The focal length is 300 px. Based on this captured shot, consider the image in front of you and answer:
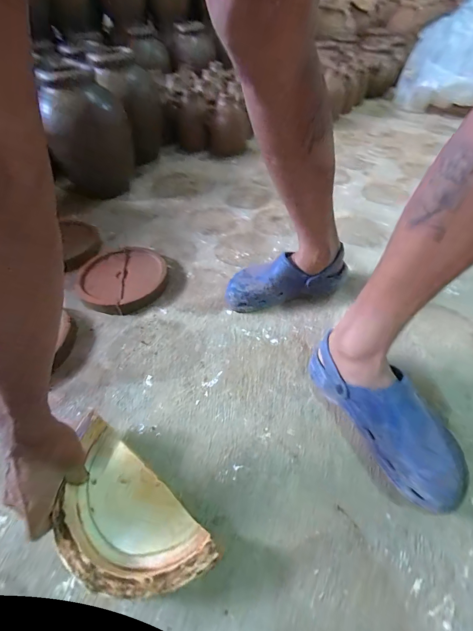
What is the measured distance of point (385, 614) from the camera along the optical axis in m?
0.326

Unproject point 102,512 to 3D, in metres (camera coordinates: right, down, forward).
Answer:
(-0.161, 0.237, 0.358)

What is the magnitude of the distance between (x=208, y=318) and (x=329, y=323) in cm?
24.5

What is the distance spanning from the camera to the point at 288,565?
35.4cm

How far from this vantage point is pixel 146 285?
2.100 ft

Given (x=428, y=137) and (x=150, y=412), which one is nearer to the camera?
(x=150, y=412)

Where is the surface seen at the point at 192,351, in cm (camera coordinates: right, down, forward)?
(-8.2, 6.6, 55.6)

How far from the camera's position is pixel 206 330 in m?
0.583

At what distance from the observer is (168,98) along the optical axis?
3.664 ft

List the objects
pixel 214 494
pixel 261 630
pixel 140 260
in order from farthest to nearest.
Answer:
pixel 140 260 → pixel 214 494 → pixel 261 630

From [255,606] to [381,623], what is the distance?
0.137 metres

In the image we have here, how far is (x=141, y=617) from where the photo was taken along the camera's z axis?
32.6cm

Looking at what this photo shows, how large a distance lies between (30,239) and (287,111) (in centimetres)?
31.6

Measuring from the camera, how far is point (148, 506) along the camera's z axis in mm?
363

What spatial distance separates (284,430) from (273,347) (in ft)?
0.513

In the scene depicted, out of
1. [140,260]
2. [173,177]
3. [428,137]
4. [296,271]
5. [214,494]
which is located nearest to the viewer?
[214,494]

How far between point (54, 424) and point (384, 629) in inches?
16.22

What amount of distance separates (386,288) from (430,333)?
0.931 ft

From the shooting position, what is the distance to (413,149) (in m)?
1.250

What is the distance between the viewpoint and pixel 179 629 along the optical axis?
1.046 feet

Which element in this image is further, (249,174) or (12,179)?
(249,174)

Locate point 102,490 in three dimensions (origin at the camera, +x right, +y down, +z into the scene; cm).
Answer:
(-16.8, 22.0, 37.4)

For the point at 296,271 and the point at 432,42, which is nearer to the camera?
the point at 296,271
